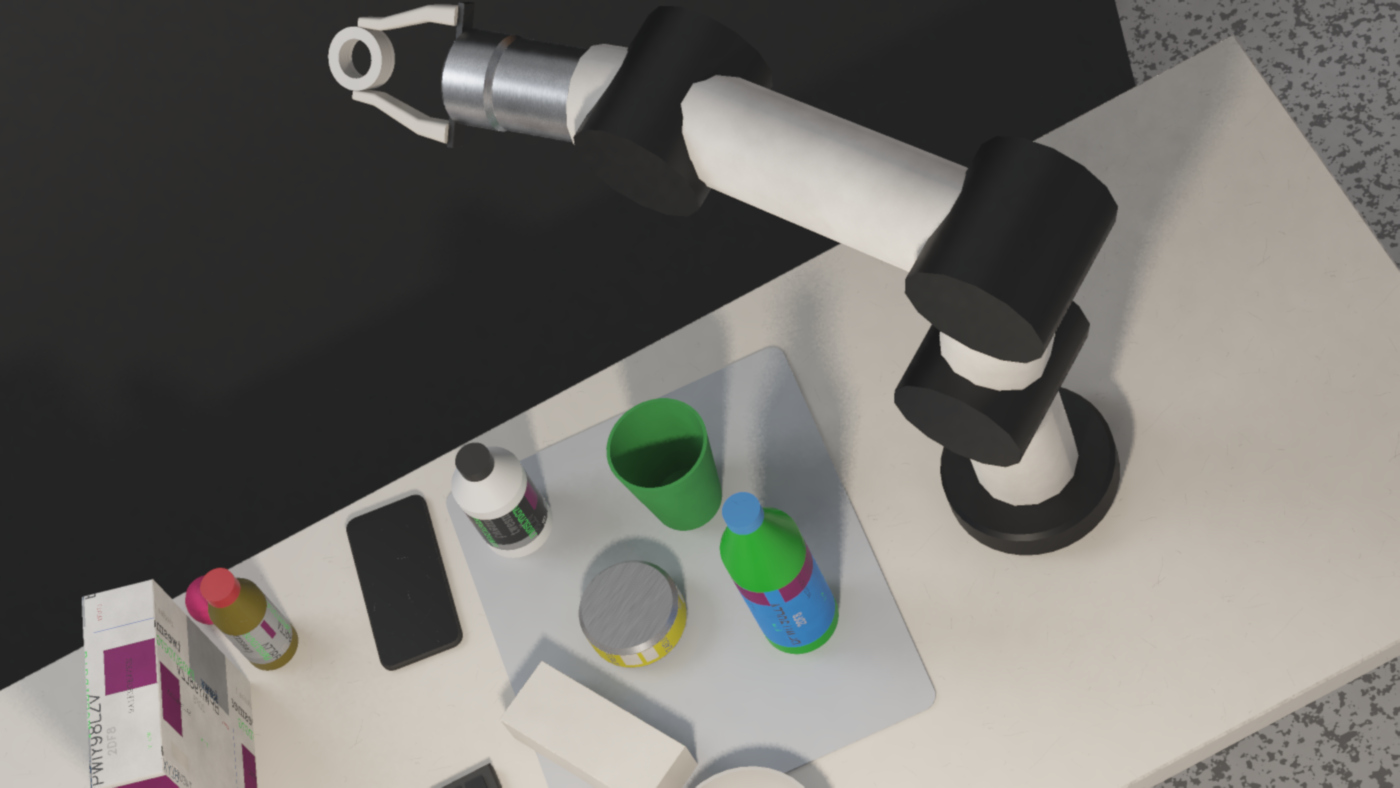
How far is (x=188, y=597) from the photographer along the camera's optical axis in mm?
2697

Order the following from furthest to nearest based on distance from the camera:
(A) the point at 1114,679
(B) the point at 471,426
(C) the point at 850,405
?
(B) the point at 471,426 → (C) the point at 850,405 → (A) the point at 1114,679

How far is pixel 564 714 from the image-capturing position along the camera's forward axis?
2.547m

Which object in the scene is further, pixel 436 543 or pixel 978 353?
pixel 436 543

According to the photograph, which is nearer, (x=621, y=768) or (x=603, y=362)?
(x=621, y=768)

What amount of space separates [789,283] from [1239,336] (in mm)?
393

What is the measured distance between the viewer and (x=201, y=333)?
3.057 metres

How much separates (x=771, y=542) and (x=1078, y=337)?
0.924 feet

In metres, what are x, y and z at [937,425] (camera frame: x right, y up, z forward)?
(0.182, -0.024, 2.423)

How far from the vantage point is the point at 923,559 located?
2.581 m

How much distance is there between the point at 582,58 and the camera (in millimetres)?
2411

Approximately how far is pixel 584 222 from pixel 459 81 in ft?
2.383

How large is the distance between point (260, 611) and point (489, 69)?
0.507 m

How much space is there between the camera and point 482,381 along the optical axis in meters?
3.312

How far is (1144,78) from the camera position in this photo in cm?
356.0

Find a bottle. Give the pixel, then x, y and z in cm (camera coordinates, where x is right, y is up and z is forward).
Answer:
(777, 575), at (6.0, -14.0, 244.4)

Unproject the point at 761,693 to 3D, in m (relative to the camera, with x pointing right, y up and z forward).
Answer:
(0.050, -0.242, 2.558)

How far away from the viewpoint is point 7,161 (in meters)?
2.761
